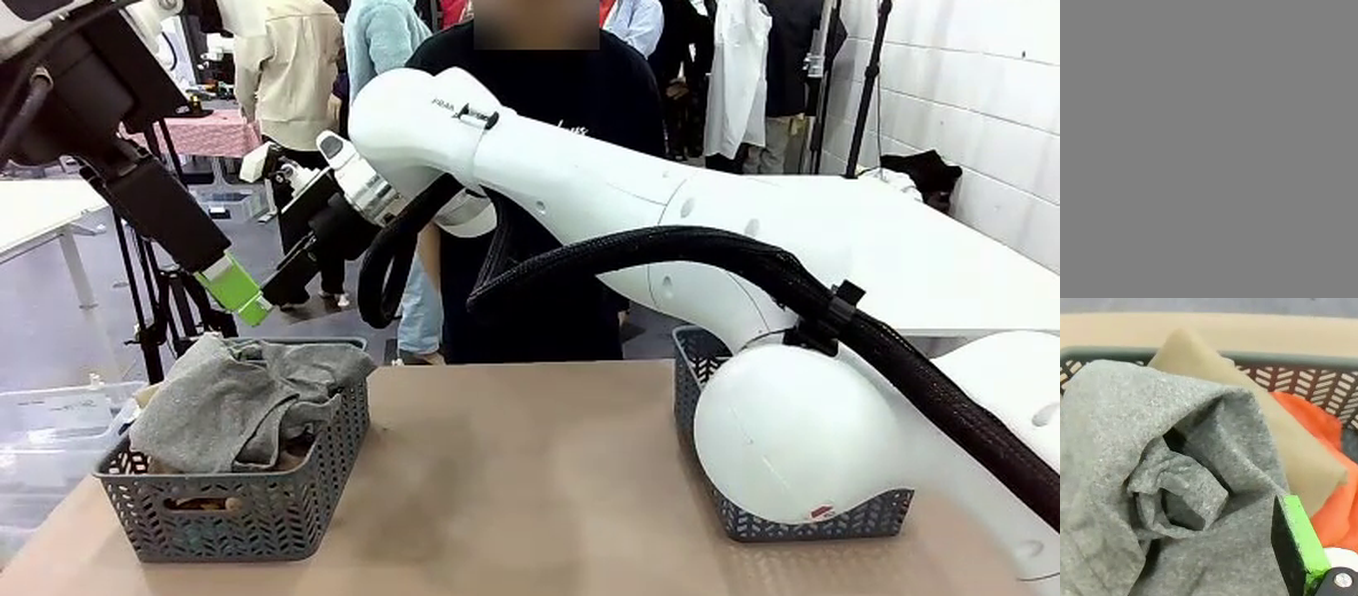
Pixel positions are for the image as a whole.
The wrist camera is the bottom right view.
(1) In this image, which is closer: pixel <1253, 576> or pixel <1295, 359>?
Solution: Of pixel <1253, 576> and pixel <1295, 359>, nearest the camera position is pixel <1253, 576>.
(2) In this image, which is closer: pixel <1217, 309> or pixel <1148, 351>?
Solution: Of pixel <1217, 309> and pixel <1148, 351>, nearest the camera position is pixel <1148, 351>.
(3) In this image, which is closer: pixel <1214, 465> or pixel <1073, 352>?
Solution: Of pixel <1214, 465> and pixel <1073, 352>, nearest the camera position is pixel <1214, 465>.
